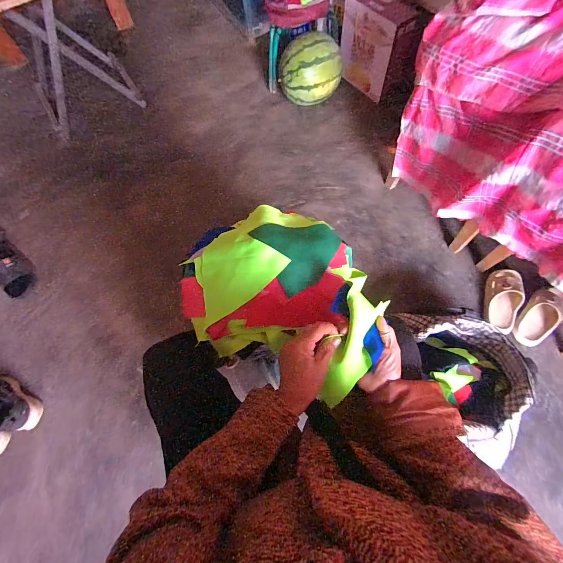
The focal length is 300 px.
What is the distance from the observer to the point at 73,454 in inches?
34.05

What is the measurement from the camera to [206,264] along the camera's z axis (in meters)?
0.564

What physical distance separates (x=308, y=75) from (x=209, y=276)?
1.054 metres

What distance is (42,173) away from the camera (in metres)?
1.195

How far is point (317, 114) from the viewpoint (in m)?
1.325

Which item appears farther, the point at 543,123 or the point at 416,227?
the point at 416,227

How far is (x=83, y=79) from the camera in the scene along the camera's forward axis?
121.4cm

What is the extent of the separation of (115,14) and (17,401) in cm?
187.7

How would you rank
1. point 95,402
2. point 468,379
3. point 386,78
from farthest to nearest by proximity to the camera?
point 386,78 > point 95,402 > point 468,379

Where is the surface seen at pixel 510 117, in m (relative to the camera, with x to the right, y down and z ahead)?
(0.500, -0.358, 0.660)

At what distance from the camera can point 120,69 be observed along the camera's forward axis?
1305 millimetres

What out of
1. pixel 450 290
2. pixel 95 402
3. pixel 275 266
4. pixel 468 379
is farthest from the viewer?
pixel 450 290

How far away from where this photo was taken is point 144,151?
129.9 cm

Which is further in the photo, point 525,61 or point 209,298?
point 525,61

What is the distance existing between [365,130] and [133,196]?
979 mm

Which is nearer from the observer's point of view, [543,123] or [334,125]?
[543,123]

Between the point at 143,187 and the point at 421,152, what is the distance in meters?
1.034

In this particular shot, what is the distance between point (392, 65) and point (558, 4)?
674mm

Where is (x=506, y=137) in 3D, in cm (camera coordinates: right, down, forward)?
(51.1, -32.5, 68.4)

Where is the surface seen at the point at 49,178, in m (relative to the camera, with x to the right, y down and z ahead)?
(-0.920, -0.411, 1.199)

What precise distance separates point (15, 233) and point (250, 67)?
4.158 ft

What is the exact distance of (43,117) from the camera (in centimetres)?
136.4

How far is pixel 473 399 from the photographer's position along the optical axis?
2.442 feet
